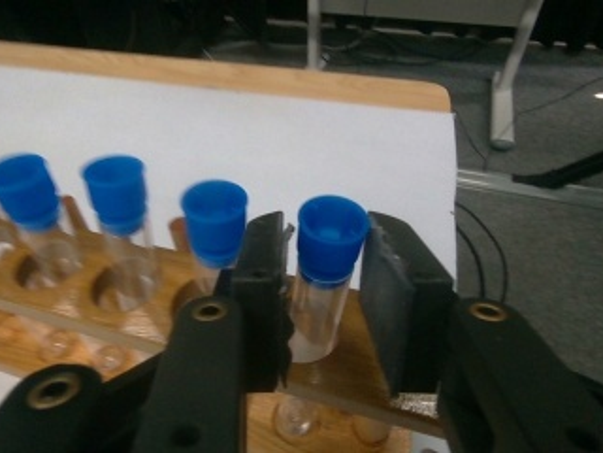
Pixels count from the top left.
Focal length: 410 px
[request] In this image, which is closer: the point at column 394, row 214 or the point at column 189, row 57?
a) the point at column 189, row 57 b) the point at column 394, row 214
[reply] b)
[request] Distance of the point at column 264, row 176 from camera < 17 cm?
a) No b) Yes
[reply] a)
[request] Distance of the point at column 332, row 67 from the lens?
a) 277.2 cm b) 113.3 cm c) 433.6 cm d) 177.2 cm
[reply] d)
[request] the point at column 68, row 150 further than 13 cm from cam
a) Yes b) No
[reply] a)
